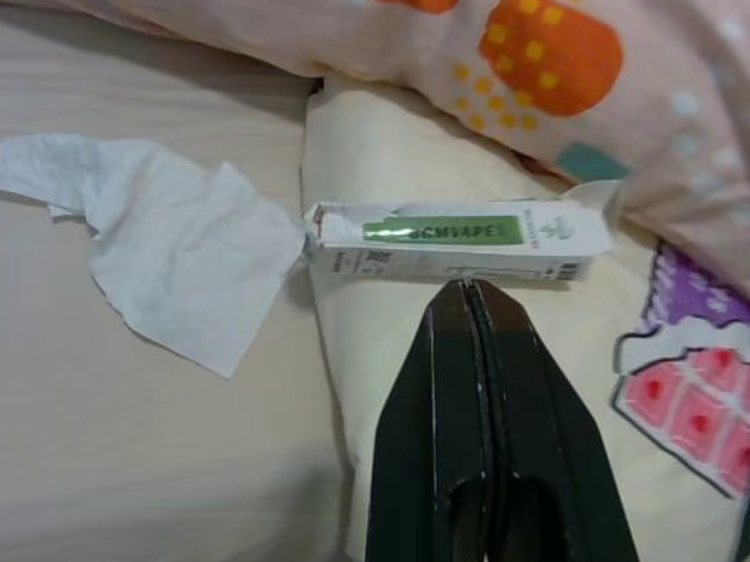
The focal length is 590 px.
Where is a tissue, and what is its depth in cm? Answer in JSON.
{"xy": [164, 238], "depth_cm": 29.6}
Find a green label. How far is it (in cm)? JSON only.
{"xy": [454, 241], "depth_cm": 27.3}
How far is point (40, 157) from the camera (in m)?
0.30
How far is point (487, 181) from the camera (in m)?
0.33
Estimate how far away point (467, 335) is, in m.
0.09
